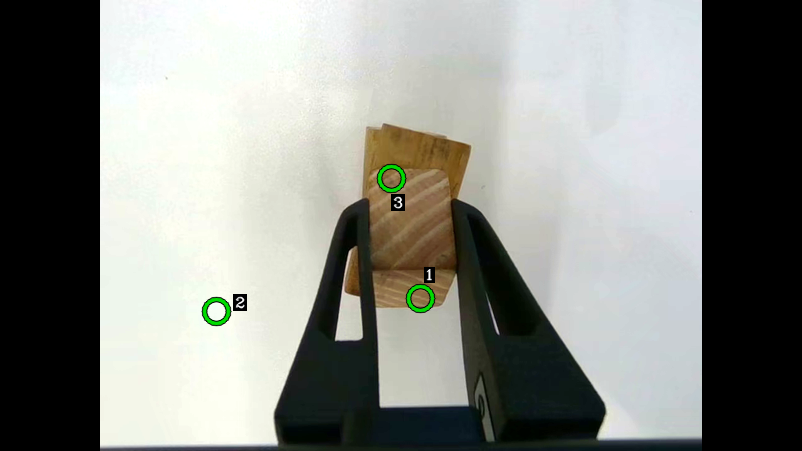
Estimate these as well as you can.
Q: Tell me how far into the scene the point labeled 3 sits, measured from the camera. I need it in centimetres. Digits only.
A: 12.1
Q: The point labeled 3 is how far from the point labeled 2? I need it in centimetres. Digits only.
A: 11.8
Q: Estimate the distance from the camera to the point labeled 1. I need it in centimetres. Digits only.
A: 12.5
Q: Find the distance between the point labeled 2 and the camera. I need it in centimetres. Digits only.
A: 18.5
